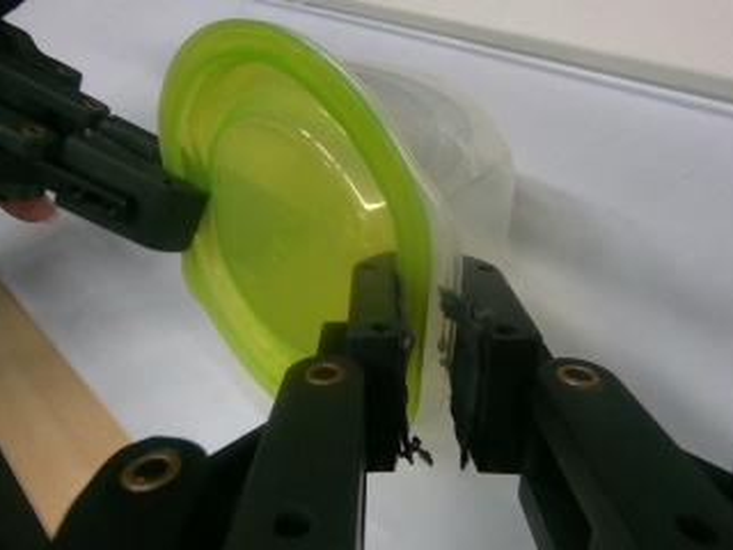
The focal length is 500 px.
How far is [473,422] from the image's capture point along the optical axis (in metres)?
0.080

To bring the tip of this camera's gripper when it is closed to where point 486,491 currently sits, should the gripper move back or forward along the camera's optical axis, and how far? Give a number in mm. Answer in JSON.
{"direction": "forward", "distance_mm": 32}

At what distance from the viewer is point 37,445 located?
22.1cm

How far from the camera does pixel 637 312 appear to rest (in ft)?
0.508

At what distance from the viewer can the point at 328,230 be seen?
12.3 cm

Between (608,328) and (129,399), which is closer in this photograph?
(608,328)

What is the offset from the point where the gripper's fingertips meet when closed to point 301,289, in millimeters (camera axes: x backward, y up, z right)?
(-22, 2, -28)

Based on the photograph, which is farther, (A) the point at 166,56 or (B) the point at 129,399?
(A) the point at 166,56

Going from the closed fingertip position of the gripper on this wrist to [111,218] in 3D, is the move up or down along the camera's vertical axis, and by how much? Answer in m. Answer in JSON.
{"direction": "up", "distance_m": 0.023}

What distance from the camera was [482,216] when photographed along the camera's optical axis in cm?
18.8

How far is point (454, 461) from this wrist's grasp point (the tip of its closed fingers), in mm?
65

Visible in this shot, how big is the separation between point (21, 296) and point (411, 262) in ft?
0.768

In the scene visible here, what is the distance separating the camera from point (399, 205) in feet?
0.334

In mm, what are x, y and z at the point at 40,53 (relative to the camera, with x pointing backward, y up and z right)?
(-168, 75, -110)

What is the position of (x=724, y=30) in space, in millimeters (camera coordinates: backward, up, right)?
(-179, 89, 131)

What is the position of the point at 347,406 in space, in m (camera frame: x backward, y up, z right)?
(-0.063, -0.017, -0.002)

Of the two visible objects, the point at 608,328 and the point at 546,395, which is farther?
the point at 608,328

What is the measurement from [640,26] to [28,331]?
319mm

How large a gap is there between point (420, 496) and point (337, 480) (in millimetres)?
109

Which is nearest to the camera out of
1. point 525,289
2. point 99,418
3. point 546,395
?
point 546,395

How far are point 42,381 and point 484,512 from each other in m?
0.214

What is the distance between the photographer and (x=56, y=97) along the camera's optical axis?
0.510ft

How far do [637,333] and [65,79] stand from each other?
202mm

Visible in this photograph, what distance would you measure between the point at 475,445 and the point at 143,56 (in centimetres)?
34.2

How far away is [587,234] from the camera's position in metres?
0.172

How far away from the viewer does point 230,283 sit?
0.517 feet

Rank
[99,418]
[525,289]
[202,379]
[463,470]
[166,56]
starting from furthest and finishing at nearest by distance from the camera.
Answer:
[166,56], [99,418], [202,379], [525,289], [463,470]
